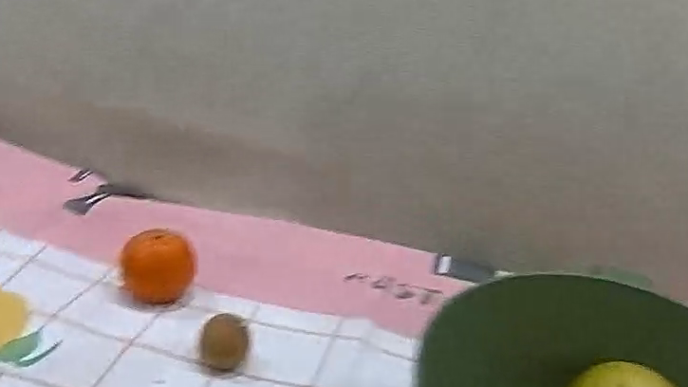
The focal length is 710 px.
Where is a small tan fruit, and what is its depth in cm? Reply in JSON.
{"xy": [225, 335], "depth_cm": 35.7}
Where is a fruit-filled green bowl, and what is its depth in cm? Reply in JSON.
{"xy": [504, 348], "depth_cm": 30.8}
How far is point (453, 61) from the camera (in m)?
0.475
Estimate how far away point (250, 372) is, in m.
0.366
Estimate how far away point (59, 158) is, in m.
0.593
